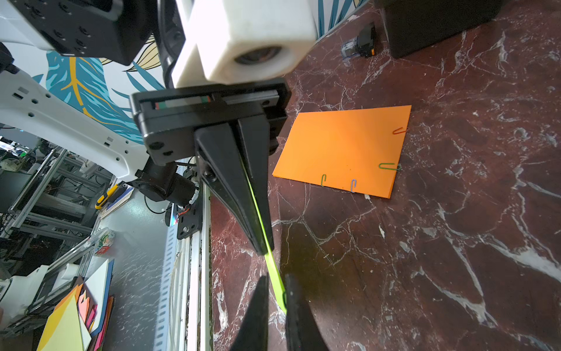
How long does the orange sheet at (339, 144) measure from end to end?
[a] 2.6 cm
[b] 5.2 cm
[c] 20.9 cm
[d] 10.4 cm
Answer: c
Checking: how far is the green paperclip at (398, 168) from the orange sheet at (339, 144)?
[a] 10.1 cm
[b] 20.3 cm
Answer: a
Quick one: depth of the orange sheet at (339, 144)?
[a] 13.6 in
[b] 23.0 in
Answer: a
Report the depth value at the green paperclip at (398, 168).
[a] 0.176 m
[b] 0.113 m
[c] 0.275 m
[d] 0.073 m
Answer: c
